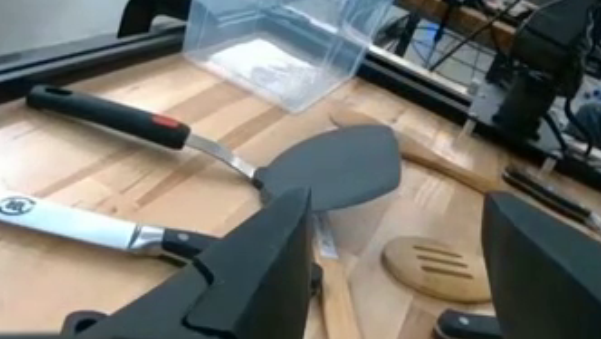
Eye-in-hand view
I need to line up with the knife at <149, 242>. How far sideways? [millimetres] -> Left 120 millimetres
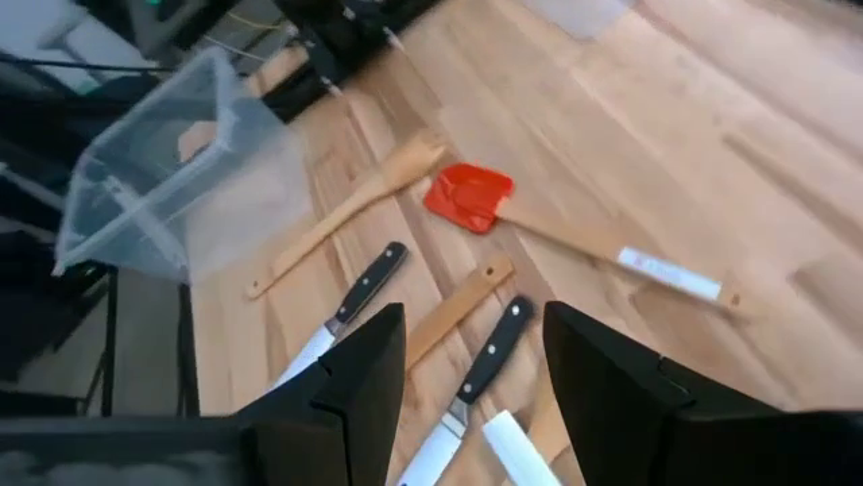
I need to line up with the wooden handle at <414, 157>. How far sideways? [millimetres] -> Left 39 millimetres
